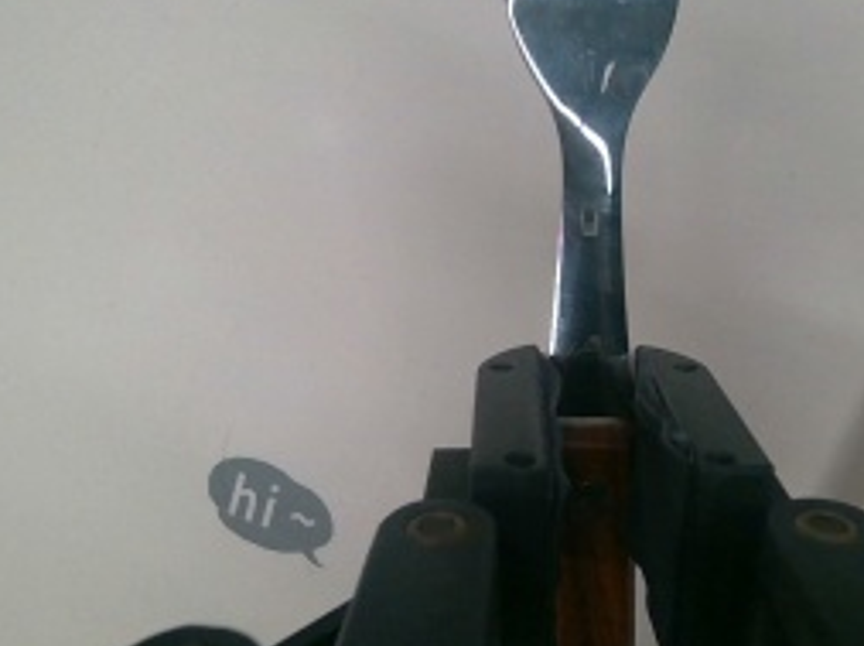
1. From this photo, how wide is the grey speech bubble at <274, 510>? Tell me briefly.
I'd say 0.7 inches.
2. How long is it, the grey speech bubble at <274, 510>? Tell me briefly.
close to 1.3 inches
